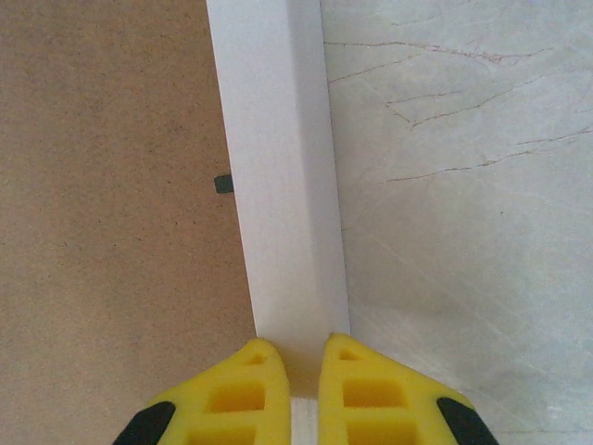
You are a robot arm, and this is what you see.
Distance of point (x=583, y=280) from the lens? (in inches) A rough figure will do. 3 inches.
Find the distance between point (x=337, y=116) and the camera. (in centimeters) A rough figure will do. 10 centimeters.
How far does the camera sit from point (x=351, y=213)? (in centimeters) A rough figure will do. 10 centimeters.
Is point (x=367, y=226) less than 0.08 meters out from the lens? No.
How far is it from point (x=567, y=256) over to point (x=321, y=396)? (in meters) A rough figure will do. 0.07 meters.
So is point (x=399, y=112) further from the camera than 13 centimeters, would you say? No.
